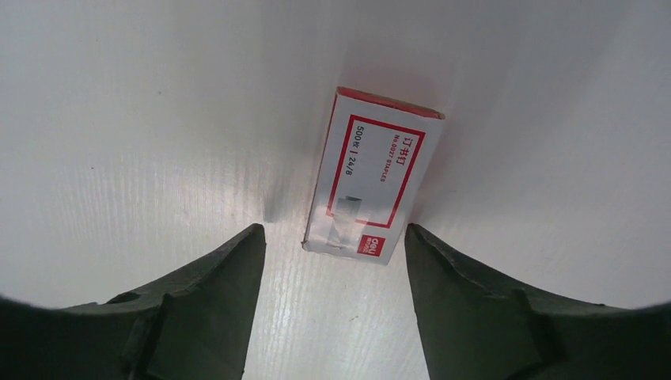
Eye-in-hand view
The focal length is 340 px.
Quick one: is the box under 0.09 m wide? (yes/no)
yes
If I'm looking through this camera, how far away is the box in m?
about 0.134 m
